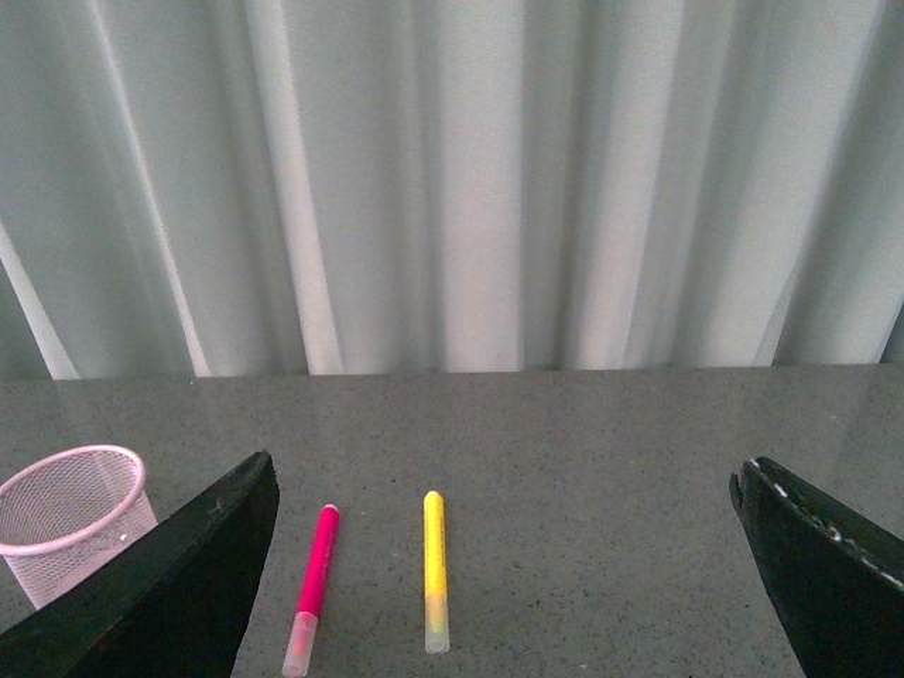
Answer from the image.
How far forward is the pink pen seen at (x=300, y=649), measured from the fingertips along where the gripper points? 5.1in ahead.
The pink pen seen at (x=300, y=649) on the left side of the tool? yep
